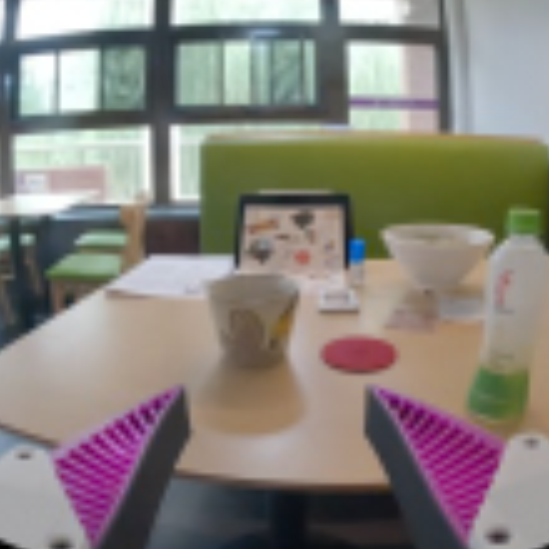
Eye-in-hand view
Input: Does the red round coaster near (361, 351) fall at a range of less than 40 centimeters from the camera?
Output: No.
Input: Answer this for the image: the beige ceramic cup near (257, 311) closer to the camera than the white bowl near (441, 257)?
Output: Yes.
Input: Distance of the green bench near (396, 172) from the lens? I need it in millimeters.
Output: 1423 millimeters.
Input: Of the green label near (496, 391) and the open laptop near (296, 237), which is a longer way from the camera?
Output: The open laptop.
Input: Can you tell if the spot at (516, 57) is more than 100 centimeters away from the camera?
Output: Yes.
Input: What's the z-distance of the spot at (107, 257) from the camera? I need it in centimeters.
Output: 228 centimeters.
